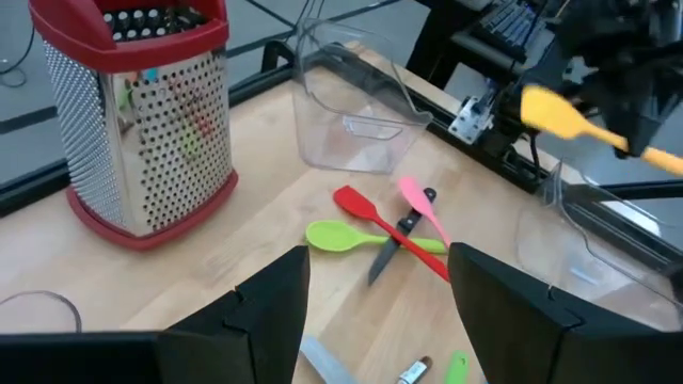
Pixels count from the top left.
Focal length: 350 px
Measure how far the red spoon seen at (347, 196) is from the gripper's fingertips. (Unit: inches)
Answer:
Approx. 14.1 in
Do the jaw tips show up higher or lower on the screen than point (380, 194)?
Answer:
Lower
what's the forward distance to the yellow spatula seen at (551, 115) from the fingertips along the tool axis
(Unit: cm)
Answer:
Approx. 21.3 cm
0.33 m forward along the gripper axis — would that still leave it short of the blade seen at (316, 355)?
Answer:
No
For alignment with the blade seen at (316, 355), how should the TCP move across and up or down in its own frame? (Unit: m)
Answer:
Left: 0.036 m / down: 0.184 m
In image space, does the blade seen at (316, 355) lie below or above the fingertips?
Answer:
Below
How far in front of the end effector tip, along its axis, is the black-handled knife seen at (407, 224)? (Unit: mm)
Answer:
Approx. 312 mm
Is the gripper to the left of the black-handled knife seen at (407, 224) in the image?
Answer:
Yes
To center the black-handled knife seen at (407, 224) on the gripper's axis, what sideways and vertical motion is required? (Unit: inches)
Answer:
Right: 2.8 in / down: 5.2 in
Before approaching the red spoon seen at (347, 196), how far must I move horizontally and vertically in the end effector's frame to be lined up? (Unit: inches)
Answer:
Left: 0.3 in / down: 4.2 in
